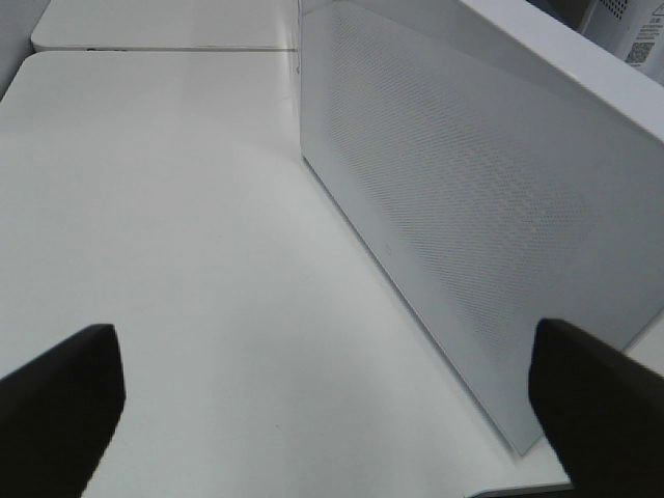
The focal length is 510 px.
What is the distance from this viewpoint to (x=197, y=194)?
0.504m

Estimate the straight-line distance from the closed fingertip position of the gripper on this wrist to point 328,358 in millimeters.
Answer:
279

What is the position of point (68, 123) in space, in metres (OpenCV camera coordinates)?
(-0.288, -0.113, 0.571)

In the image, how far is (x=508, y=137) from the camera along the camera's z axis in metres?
0.255

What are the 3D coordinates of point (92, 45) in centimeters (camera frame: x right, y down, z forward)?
(-31.1, -23.8, 67.7)

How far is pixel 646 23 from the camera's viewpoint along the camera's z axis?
44.0 centimetres

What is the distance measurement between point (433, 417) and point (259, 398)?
0.124 m

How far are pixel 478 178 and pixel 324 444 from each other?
20.5 cm

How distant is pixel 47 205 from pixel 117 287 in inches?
5.10

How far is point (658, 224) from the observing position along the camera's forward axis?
0.647ft

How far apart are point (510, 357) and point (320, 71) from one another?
0.883 feet

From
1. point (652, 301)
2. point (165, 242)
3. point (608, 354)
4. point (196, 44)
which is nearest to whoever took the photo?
point (608, 354)

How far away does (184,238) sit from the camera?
0.467 meters

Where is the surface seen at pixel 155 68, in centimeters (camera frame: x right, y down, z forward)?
(-21.9, -19.7, 64.5)

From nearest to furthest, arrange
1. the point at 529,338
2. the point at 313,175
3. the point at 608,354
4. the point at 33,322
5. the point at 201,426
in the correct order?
the point at 608,354 < the point at 529,338 < the point at 201,426 < the point at 33,322 < the point at 313,175

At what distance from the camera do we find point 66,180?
0.513m

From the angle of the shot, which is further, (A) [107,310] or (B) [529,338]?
(A) [107,310]

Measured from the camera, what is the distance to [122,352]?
391 millimetres

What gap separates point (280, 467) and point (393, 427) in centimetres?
8.1

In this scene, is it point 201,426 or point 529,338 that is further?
point 201,426

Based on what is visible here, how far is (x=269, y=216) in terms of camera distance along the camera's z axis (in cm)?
48.6

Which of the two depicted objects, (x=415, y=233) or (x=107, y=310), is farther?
(x=107, y=310)

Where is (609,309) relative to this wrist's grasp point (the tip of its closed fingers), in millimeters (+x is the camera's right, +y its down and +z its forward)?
(125, 6, 111)

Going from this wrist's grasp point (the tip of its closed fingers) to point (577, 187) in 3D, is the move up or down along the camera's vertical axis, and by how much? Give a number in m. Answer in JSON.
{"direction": "up", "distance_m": 0.049}

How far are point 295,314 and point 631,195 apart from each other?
0.271 meters

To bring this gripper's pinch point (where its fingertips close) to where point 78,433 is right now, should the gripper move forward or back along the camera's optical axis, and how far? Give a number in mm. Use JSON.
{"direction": "back", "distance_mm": 20}

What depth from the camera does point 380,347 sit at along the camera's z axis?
1.305ft
